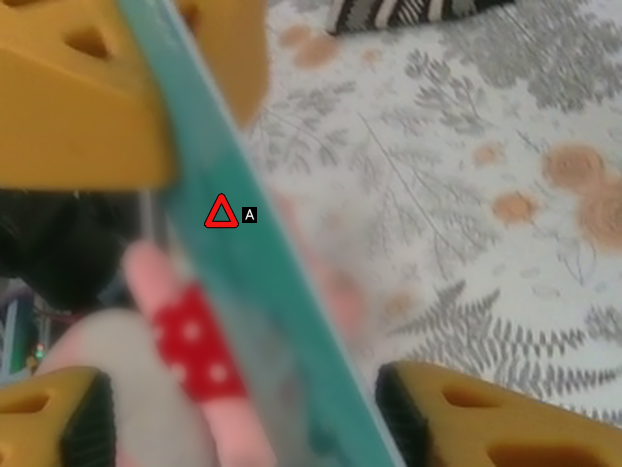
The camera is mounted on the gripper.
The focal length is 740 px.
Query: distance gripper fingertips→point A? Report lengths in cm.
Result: 2.7 cm
